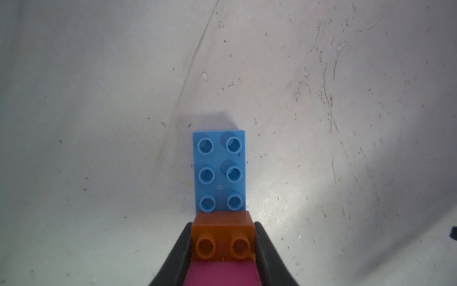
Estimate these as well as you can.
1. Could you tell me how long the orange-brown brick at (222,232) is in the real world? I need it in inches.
1.2 inches
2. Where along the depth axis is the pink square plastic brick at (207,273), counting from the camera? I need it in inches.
2.8 inches
